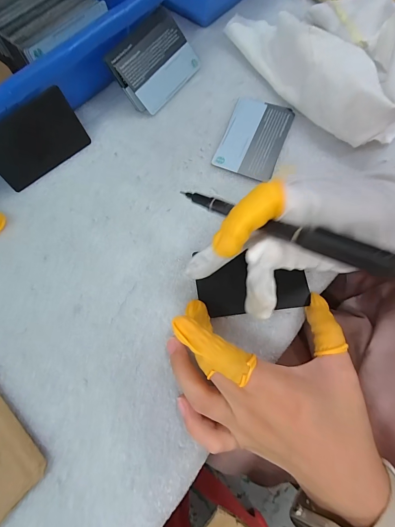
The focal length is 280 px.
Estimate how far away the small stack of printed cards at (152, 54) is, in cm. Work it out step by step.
Endpoints: (122, 90), (184, 36)
Real size ≈ 8.1 cm
Apparent size = √((184 − 122)² + (90 − 36)²) = 82 px
Depth = focal length × real size ÷ apparent size = 280 × 8.1 ÷ 82 = 27.7 cm
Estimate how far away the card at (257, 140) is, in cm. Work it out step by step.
Endpoints: (267, 103), (239, 175)
Real size ≈ 7.3 cm
Apparent size = √((267 − 239)² + (175 − 103)²) = 77 px
Depth = focal length × real size ÷ apparent size = 280 × 7.3 ÷ 77 = 26.5 cm
